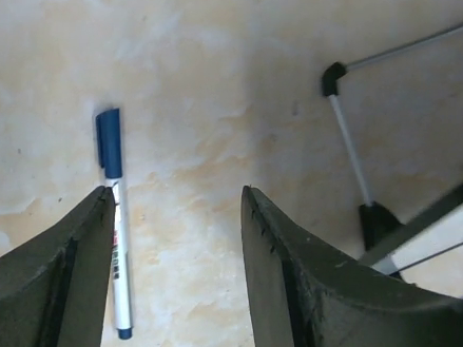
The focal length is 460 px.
Give the depth of the blue cap at [109, 118] relative to the camera. In centimeters, please. Return JSON. Answer: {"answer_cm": 27.6}
In which direction and by how much should the end effector translate sideways to align with the blue cap at [109, 118]? In centimeters, please. Return JSON. Positive means right. Answer: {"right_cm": -4.2}
